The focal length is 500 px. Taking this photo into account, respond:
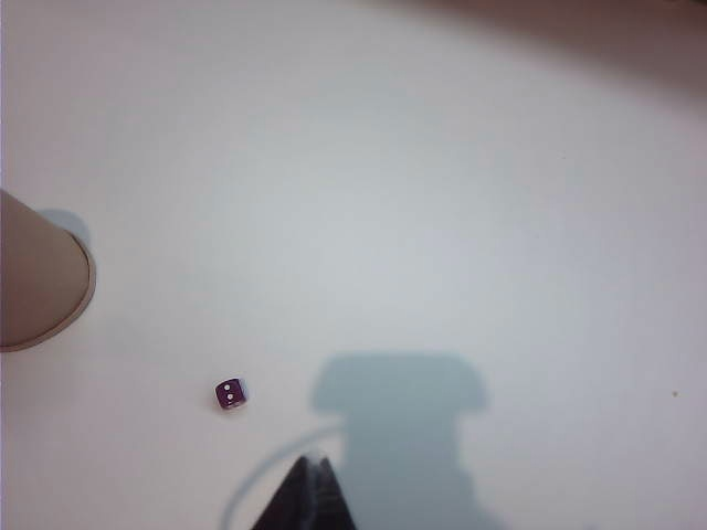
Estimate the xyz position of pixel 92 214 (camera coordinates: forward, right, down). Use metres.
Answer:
(0.303, -0.160, -0.029)

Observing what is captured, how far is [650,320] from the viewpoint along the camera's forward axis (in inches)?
11.43

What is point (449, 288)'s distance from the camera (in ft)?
0.962

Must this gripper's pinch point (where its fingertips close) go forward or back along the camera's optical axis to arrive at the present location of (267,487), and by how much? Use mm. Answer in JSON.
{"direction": "forward", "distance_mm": 152}

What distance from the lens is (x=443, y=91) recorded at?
352mm

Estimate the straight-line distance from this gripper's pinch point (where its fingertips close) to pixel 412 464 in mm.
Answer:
175

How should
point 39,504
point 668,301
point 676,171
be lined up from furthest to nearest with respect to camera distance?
point 676,171 → point 668,301 → point 39,504

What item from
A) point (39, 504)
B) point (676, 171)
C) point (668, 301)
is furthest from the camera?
point (676, 171)

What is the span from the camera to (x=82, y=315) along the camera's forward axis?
0.278 m

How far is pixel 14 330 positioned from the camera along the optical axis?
255 mm

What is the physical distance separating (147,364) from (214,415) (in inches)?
1.83

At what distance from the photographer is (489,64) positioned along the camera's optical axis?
0.363 m

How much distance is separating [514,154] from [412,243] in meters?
0.097

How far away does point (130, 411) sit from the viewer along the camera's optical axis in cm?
25.9

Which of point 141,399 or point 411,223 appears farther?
point 411,223

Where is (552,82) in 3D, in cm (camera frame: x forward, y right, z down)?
(35.8, 13.7, -12.9)

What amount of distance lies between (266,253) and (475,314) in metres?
0.127

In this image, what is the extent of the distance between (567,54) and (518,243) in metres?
0.164

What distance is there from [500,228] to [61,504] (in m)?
0.277

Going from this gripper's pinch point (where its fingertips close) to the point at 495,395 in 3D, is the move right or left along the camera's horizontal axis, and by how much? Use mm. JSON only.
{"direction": "right", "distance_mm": 81}

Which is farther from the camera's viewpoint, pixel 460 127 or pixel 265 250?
pixel 460 127

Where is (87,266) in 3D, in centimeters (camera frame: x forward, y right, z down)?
(28.3, -15.2, 0.2)

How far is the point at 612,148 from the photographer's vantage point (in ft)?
1.108

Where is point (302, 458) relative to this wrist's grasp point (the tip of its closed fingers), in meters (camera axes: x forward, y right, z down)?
(0.154, -0.020, 0.060)

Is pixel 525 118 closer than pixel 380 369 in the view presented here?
No

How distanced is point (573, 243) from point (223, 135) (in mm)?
232

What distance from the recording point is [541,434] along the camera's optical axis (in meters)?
0.263
